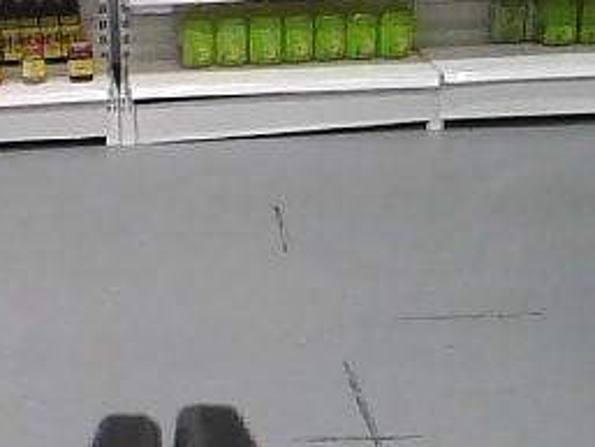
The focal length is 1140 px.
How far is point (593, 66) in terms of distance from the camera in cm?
339.6

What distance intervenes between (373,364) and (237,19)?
59.88 inches

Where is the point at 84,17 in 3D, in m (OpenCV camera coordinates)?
(-0.649, -0.630, 3.438)

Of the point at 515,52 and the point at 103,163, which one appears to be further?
the point at 515,52

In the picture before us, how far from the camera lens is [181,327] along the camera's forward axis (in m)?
2.225

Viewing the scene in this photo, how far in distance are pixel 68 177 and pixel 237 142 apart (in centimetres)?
52.0

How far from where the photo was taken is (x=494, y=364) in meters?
2.117

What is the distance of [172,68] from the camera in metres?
3.376

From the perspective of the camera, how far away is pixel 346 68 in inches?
132.32

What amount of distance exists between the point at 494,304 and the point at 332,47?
4.229ft

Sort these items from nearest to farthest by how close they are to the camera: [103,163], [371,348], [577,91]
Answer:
[371,348] → [103,163] → [577,91]

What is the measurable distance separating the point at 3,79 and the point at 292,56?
0.852 meters

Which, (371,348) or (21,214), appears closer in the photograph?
(371,348)

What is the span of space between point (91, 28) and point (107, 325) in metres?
1.529

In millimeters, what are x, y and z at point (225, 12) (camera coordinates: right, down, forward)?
(-208, -611, 3305)

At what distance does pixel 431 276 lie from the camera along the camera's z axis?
244.8 cm

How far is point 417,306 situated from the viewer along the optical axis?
7.618 feet

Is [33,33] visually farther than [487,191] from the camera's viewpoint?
Yes

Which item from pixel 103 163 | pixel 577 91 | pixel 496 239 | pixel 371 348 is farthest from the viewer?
pixel 577 91

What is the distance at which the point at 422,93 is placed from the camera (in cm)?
329.1

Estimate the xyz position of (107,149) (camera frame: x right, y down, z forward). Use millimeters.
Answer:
(-529, -207, 3157)

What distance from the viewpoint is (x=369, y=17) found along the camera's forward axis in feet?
11.110

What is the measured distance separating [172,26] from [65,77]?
40.4 centimetres
